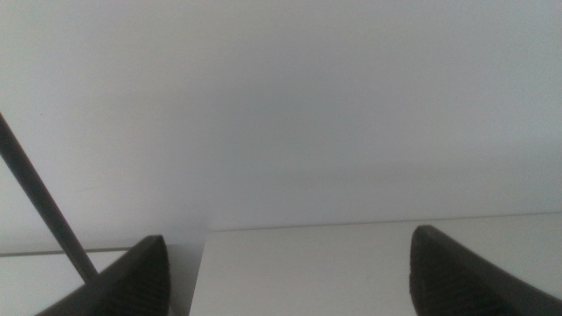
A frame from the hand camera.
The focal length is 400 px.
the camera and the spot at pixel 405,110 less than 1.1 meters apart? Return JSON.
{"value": true}

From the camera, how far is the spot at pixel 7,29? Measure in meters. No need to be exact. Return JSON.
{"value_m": 0.51}

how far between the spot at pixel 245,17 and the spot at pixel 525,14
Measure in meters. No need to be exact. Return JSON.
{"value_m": 0.35}

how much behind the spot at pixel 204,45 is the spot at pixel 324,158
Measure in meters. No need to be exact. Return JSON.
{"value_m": 0.10}

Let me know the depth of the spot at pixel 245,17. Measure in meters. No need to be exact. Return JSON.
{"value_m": 0.50}

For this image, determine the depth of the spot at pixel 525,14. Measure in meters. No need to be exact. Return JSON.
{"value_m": 0.49}

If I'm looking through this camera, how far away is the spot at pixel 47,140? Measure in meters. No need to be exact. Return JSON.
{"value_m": 0.61}

